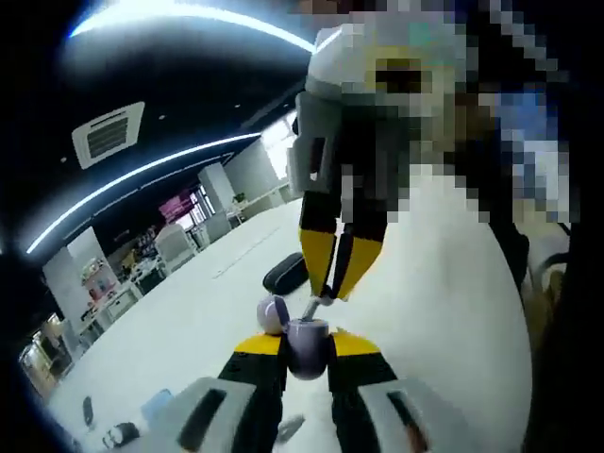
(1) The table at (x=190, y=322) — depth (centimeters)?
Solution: Roughly 31.5 centimeters
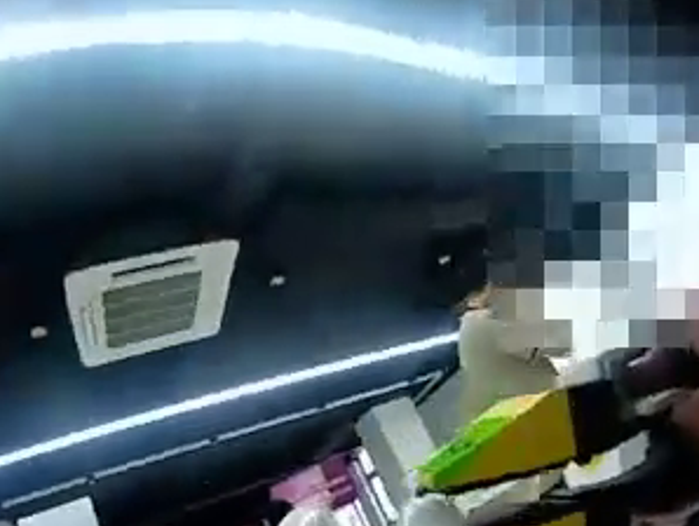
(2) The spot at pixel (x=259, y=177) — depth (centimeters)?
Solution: Roughly 248.4 centimeters
